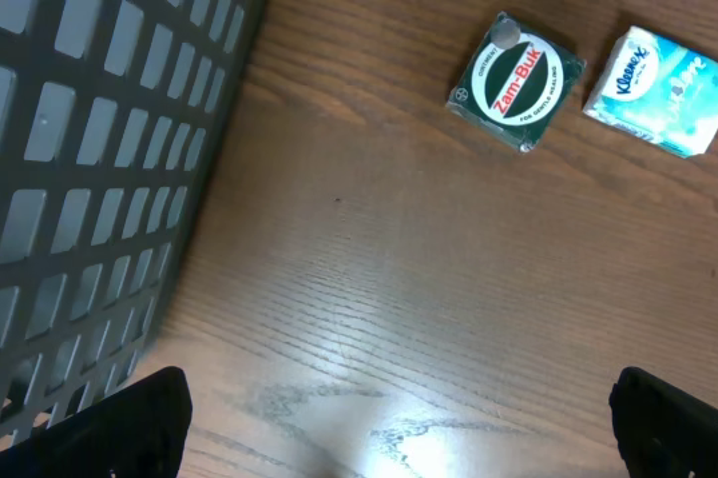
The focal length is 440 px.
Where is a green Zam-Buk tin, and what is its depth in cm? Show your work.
Position in the image: (522, 74)
Edge pixels: (486, 130), (542, 39)
Apparent size = √((542 - 486)² + (130 - 39)²) = 107 px
Real size ≈ 6.2 cm
Distance = focal length × real size / apparent size = 440 × 6.2 / 107 = 25.5 cm
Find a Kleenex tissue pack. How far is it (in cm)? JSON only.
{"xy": [665, 91], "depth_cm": 25.8}
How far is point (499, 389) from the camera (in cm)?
31.1
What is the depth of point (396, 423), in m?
0.32
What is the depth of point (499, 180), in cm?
29.7
